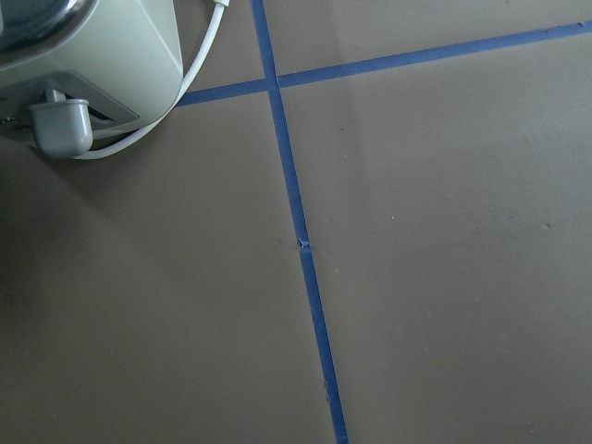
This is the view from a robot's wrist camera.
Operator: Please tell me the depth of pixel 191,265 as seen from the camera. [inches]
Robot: 13.7 inches
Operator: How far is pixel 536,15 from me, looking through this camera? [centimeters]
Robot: 35.5 centimeters
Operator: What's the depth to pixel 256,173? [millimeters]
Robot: 348 millimeters
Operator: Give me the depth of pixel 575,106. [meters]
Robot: 0.360 meters
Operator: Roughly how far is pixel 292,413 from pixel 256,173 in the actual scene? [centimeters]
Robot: 20.0 centimeters
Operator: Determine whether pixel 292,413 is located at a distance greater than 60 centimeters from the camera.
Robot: No
